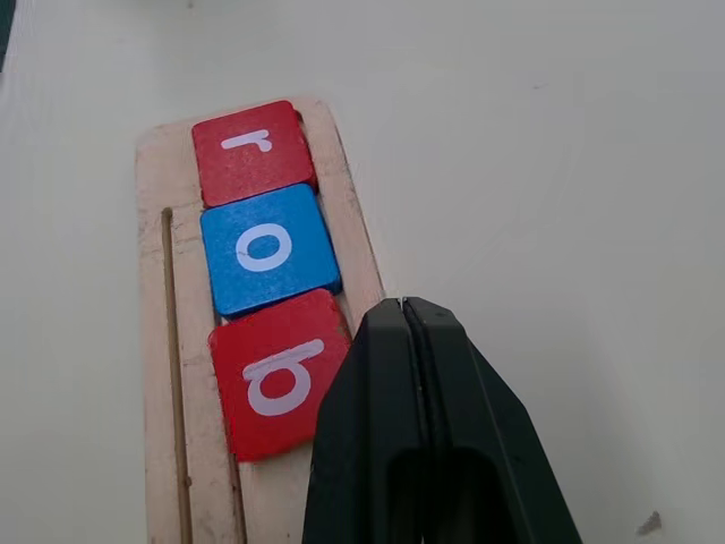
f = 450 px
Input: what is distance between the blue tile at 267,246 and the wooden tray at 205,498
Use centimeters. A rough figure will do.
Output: about 6 centimetres
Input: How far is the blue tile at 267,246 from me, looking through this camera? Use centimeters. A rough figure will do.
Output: about 12 centimetres
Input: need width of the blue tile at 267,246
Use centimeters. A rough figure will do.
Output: about 3 centimetres
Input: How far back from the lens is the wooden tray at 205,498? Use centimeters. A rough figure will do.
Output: about 10 centimetres
